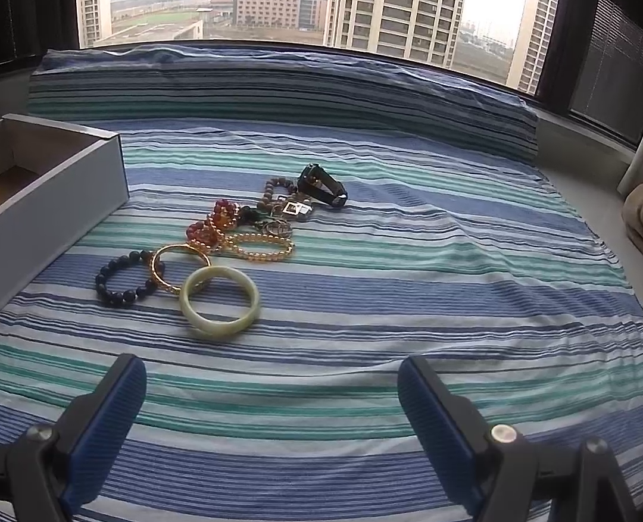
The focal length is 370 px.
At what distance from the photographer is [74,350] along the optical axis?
275 millimetres

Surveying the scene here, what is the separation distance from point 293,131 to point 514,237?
1.442 ft

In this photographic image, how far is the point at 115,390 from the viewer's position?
0.275 ft

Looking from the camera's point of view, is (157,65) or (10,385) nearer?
(10,385)

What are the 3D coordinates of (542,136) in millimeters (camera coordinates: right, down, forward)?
(562, -300, 757)

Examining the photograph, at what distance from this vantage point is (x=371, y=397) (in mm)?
300

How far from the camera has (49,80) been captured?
22.51 inches

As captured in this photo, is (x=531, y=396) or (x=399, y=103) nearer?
(x=531, y=396)

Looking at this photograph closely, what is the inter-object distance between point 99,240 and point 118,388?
0.37m

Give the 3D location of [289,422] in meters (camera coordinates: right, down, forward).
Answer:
(-0.023, 0.129, 0.273)

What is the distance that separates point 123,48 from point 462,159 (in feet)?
2.57

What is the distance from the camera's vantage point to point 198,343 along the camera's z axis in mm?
311

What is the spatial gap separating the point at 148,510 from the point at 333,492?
137 mm

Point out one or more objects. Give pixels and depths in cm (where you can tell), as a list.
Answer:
- dark bead bracelet (126,283)
- black watch (323,186): 50.8 cm
- pale green jade bangle (219,303)
- gold bangle (180,268)

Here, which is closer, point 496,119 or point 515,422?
point 515,422

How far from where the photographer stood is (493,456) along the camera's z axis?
0.228ft

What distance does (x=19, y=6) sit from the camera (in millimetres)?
521

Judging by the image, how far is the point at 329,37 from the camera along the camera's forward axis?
76.7 cm
